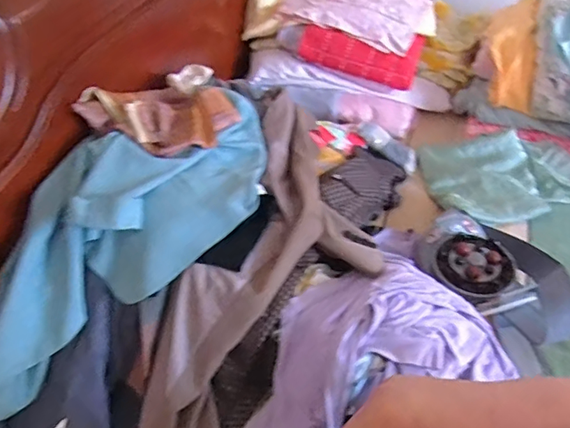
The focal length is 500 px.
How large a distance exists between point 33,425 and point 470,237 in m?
0.919

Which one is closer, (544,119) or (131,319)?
(131,319)

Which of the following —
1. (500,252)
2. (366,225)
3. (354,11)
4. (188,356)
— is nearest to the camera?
(188,356)

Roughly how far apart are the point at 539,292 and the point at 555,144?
0.477 metres

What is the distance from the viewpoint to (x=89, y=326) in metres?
0.921

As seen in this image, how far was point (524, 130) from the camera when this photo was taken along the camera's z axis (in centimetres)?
130.7

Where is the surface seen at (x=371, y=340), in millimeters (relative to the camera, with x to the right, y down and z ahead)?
(143, 209, 834)

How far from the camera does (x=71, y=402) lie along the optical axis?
90.9cm

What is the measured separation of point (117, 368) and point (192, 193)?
34.6 cm

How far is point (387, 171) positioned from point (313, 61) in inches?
15.41

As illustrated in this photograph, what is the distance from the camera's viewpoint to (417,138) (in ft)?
4.649

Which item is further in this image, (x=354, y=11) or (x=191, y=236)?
(x=354, y=11)

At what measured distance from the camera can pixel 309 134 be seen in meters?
1.177

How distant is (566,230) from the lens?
1160 millimetres

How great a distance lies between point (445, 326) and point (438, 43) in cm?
88.5

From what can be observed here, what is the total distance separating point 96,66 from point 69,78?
0.280ft

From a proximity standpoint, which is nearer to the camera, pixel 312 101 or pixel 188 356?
pixel 188 356

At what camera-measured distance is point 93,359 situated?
0.919 meters

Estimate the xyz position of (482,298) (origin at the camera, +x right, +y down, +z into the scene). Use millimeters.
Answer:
(389, 166, 986)

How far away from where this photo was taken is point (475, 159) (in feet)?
4.159

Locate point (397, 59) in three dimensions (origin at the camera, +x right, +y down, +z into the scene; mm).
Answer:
(300, -411, 1330)

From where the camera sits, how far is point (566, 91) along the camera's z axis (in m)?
1.193

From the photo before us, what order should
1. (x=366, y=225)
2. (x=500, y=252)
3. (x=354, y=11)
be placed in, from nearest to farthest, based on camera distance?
1. (x=500, y=252)
2. (x=366, y=225)
3. (x=354, y=11)
